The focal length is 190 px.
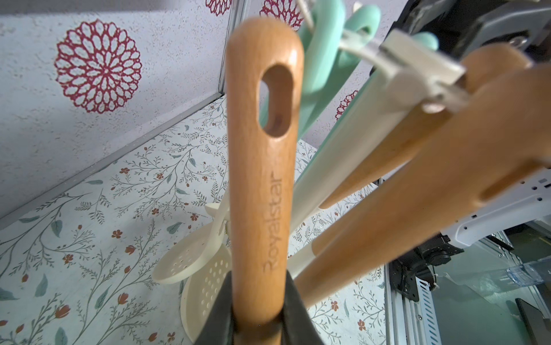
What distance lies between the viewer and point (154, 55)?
17.80 inches

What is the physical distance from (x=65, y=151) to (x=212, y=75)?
46.8 cm

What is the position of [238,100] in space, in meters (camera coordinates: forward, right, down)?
(0.048, -0.006, -0.016)

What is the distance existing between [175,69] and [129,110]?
0.532 feet

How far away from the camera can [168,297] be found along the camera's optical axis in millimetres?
326

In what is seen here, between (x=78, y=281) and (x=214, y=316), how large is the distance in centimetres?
38.9

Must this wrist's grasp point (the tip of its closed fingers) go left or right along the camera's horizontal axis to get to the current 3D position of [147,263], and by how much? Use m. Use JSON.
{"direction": "left", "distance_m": 0.206}

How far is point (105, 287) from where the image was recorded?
1.020 feet

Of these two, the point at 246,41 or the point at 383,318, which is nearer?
the point at 246,41

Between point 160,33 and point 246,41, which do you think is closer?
point 246,41

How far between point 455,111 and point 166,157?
535 millimetres

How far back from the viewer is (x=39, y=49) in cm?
28.2

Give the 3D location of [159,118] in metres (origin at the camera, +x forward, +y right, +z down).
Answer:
(0.564, -0.300, -0.143)

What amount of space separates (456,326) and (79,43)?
3.144 ft

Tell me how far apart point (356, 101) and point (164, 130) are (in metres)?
0.58

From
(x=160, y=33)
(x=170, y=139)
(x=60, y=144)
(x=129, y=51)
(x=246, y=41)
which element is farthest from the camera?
(x=170, y=139)

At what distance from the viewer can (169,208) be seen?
0.42m

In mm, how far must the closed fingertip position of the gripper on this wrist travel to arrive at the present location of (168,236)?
352

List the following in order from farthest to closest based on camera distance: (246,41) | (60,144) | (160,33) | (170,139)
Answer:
(170,139) → (160,33) → (60,144) → (246,41)

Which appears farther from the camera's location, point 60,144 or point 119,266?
point 60,144

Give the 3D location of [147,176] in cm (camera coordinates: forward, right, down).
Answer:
(45.1, -26.6, 1.3)

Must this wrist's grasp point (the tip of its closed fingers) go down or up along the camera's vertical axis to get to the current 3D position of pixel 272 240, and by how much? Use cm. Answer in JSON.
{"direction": "up", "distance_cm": 3.1}

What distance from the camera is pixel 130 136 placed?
0.50m

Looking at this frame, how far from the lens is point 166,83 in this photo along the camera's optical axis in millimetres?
523

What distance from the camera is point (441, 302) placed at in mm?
489

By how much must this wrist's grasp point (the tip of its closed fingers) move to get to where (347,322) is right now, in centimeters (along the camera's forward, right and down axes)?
(29.0, 17.3, 23.4)

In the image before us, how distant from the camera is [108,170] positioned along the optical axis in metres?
0.43
